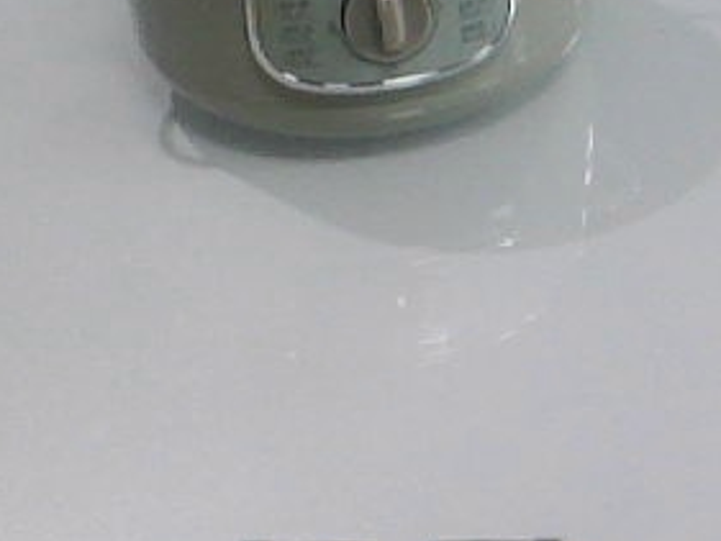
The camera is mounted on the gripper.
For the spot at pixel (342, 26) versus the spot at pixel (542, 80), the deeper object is the spot at pixel (542, 80).
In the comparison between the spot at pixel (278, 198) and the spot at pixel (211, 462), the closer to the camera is the spot at pixel (211, 462).
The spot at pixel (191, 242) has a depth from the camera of fifty-nine centimetres.
